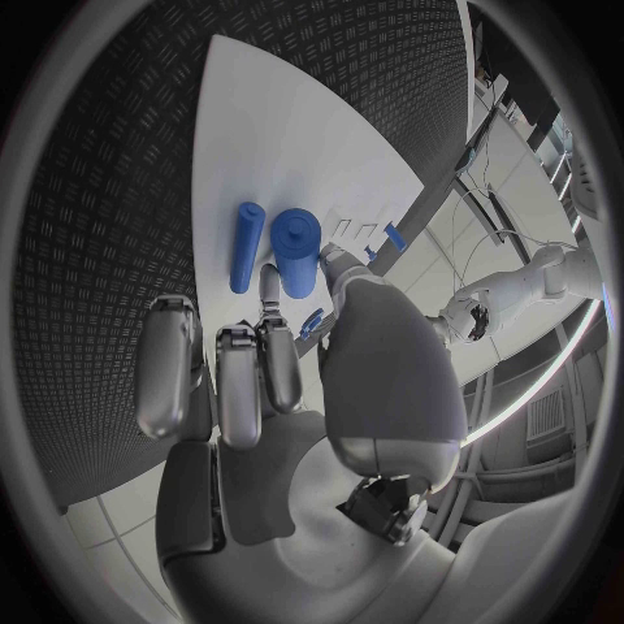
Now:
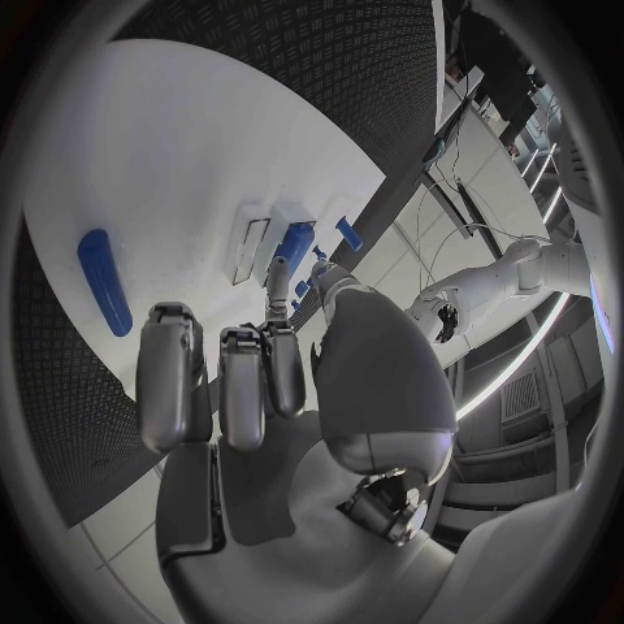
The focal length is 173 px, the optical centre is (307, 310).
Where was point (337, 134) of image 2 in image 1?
[396, 157]
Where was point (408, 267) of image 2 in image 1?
[440, 272]
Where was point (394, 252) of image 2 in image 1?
[427, 257]
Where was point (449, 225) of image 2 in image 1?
[480, 231]
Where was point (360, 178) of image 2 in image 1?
[404, 187]
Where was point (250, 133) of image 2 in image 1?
[350, 156]
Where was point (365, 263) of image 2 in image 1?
[399, 266]
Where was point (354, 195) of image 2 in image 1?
[400, 203]
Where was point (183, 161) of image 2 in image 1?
[312, 168]
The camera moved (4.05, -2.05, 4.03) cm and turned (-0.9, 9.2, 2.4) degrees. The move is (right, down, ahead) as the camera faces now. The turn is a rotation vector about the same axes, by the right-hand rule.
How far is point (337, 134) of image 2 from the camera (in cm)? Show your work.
Match in image 1: (396, 157)
Lens distortion: too large to triangulate
Depth by eye ≈ 11.3 cm
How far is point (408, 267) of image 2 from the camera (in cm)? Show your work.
Match in image 1: (440, 272)
Lens distortion: too large to triangulate
Depth by eye ≈ 128.3 cm
